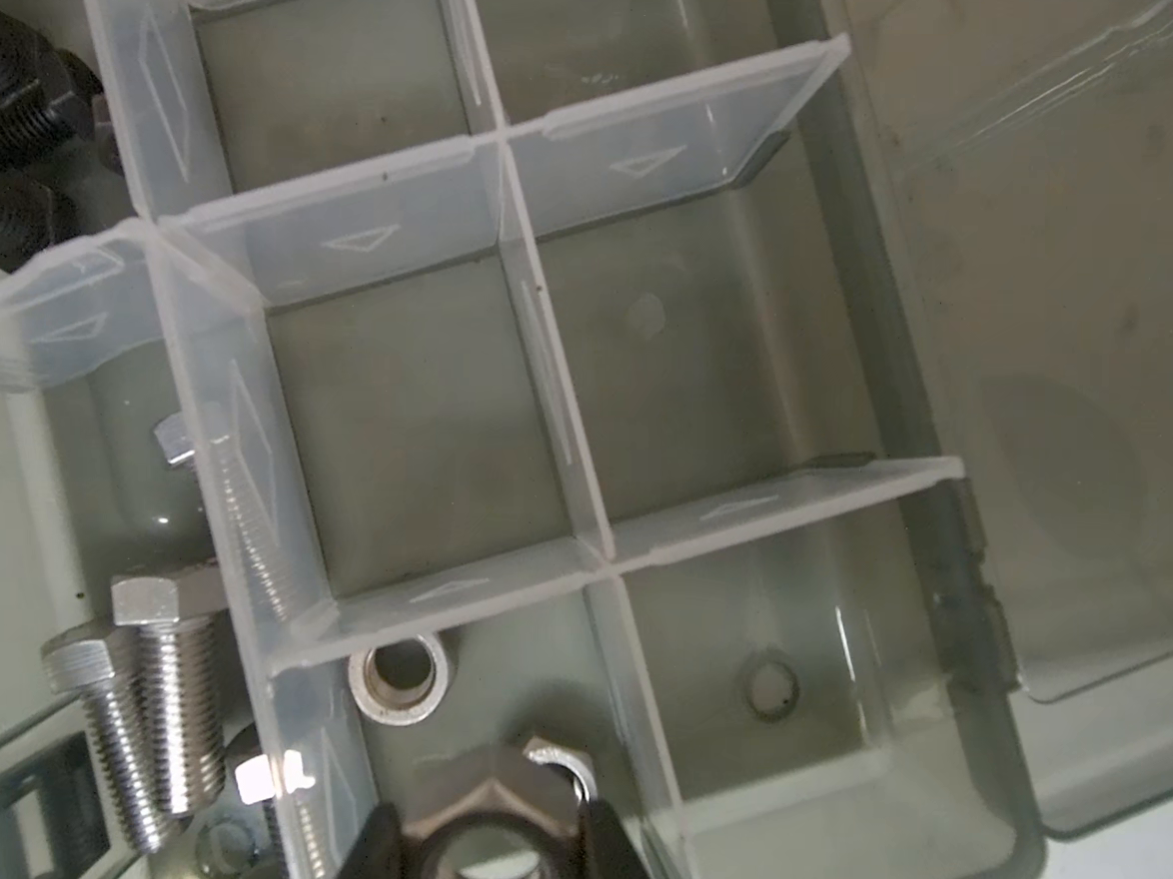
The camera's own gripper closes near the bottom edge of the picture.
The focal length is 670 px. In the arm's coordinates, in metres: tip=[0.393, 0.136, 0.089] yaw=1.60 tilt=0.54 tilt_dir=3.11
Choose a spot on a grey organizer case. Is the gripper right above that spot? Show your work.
Grey organizer case: pixel (860, 849)
Where the gripper would land: (475, 694)
Offset right in the picture ~ 0.081 m
Offset up in the picture ~ -0.024 m
Picture right, in the arm's axes = (cos(yaw), sin(yaw)) = (cos(1.60), sin(1.60)) = (-0.029, 1.000)
Picture up, in the arm's axes = (-sin(yaw), cos(yaw)) = (-1.000, -0.029)
Move = offset right * picture right + offset up * picture up = 0.081 * (-0.029, 1.000) + (-0.024) * (-1.000, -0.029) = (0.022, 0.082) m
New position = tip + move = (0.393, 0.136) + (0.022, 0.082) = (0.415, 0.218) m
Distance to move = sqrt(0.022**2 + 0.082**2) = 0.085 m
Lined up (within 0.02 m)? 0.085 >= 0.02, so no
